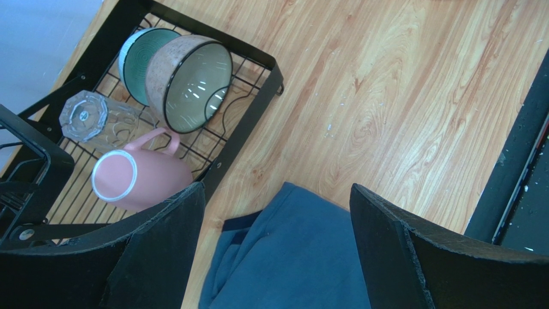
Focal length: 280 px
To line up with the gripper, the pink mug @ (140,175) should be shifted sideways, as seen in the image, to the right.
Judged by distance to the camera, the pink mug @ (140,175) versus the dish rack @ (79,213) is closer.
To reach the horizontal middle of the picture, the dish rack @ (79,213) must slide right.
